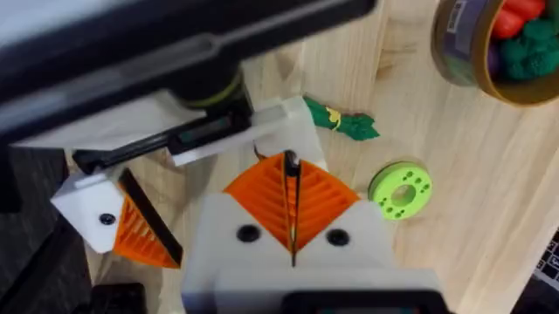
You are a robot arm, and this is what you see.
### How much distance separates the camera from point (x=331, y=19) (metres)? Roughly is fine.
roughly 0.07 m

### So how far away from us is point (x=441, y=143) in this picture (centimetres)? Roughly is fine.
roughly 45 cm

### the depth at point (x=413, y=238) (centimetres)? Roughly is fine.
roughly 52 cm

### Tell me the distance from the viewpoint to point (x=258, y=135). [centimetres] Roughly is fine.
roughly 20 cm

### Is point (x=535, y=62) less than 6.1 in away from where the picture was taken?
no

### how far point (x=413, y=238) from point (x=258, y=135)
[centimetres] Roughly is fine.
roughly 42 cm

